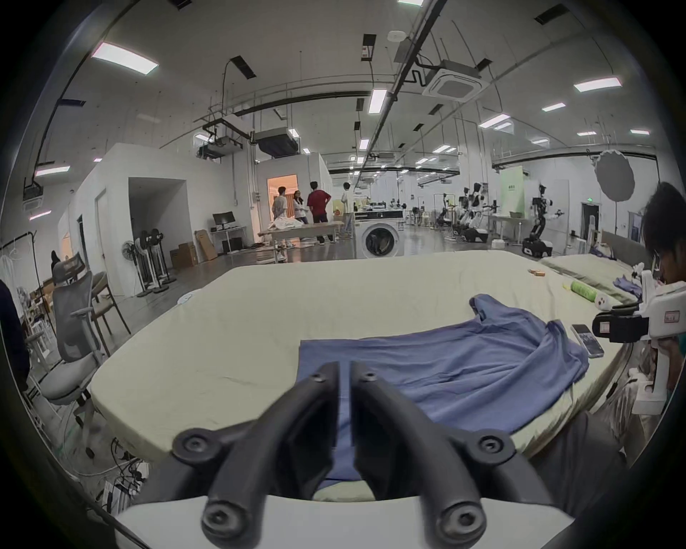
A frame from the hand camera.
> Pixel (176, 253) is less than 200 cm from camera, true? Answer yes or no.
no
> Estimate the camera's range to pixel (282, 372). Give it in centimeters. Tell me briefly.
Pixel (282, 372) sits 38.0 cm from the camera.
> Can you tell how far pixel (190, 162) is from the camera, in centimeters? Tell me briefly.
Pixel (190, 162) sits 405.8 cm from the camera.
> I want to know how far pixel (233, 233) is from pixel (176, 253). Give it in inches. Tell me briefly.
Pixel (176, 253) lies at a distance from pixel (233, 233) of about 81.4 in.
